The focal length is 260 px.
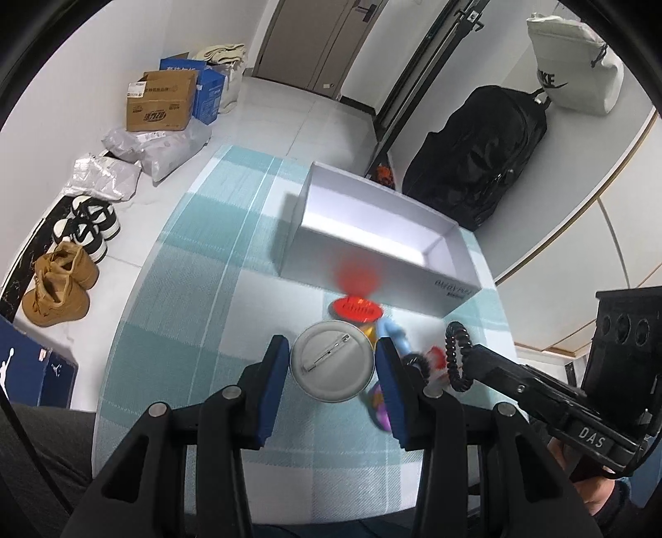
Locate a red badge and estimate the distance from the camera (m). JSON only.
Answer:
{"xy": [355, 308], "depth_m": 0.206}

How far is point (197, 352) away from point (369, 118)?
7.980ft

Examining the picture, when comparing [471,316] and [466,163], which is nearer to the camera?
[471,316]

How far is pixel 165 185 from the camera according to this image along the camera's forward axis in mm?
732

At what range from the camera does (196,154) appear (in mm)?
870

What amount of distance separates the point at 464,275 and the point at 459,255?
1.07 inches

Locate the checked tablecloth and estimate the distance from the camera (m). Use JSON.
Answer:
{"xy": [186, 306], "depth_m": 0.166}

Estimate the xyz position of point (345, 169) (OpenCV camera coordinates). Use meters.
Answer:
(0.074, -0.573, 1.206)

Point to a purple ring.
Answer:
(382, 409)

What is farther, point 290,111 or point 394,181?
point 290,111

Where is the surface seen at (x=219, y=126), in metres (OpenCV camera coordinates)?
(-0.574, -0.810, 1.052)

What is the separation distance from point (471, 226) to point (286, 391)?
539mm

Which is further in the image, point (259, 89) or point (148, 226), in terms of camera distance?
point (259, 89)

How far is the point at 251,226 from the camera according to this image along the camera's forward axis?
0.760 ft

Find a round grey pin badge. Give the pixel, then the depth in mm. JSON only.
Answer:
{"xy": [331, 361], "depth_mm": 123}

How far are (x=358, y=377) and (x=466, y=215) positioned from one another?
524 mm

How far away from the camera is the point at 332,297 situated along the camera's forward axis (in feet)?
0.732

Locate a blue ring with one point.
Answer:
(394, 333)

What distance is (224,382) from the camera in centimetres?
15.0

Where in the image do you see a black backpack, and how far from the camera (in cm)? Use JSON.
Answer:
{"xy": [484, 165], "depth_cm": 42.1}

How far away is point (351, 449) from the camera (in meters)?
0.153

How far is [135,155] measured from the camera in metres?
0.638

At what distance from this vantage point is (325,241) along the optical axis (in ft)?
0.579
